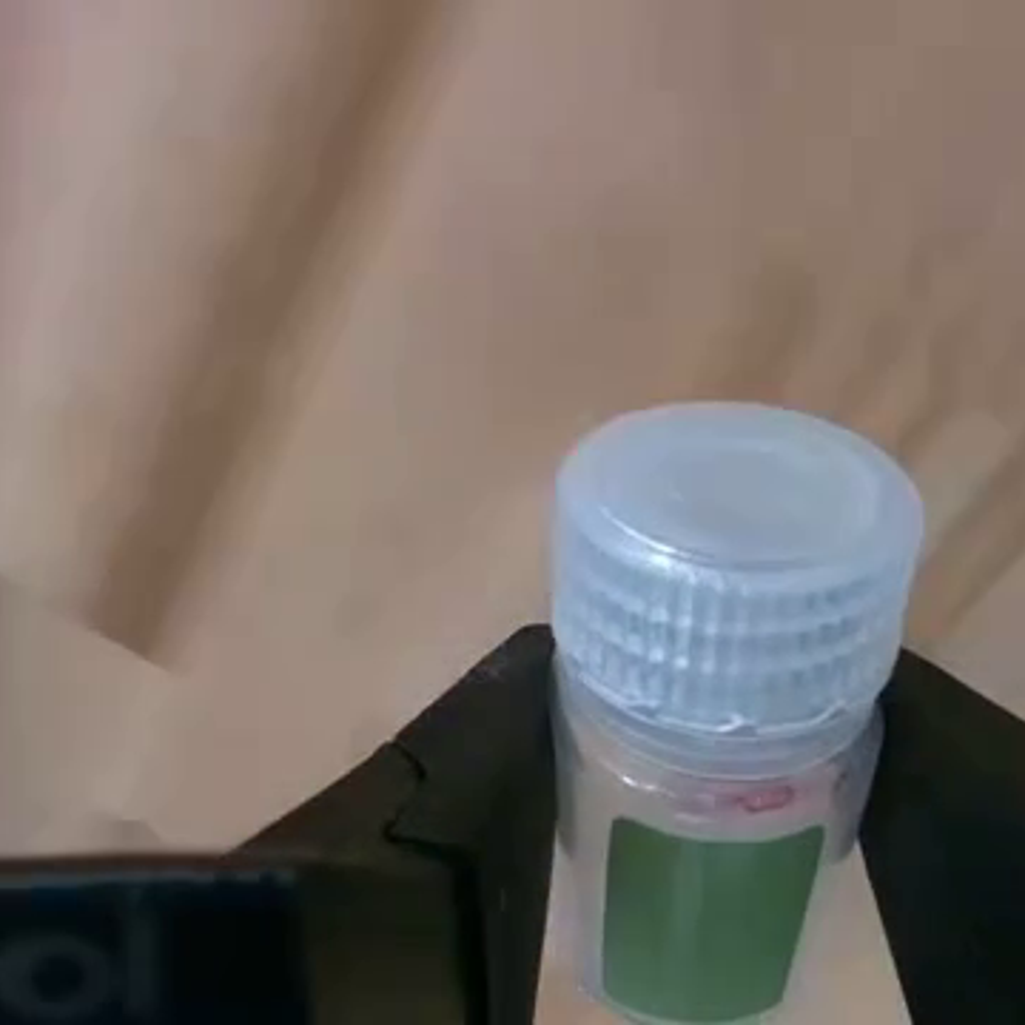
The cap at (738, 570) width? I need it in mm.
31 mm.
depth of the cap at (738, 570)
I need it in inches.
2.9 in.
